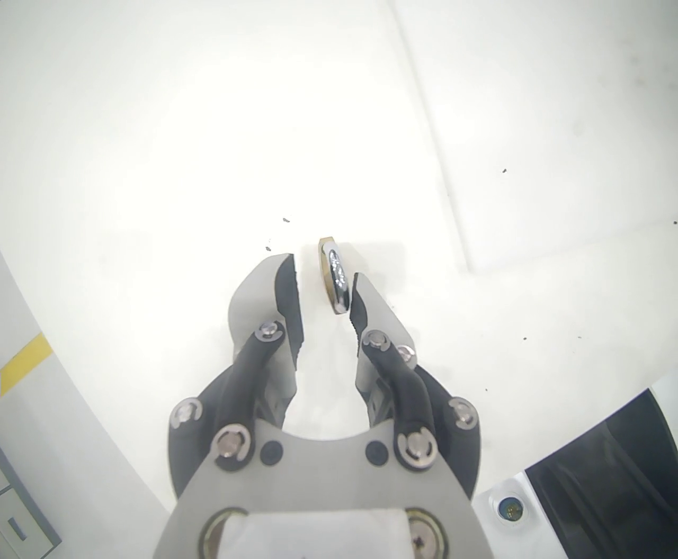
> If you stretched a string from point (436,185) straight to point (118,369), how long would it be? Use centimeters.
26.8 centimeters
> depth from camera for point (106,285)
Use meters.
0.183 meters
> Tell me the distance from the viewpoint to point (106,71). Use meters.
0.172 meters
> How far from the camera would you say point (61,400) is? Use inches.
7.7 inches
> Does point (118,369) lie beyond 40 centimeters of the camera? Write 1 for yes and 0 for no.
0
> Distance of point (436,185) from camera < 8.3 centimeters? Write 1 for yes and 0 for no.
0
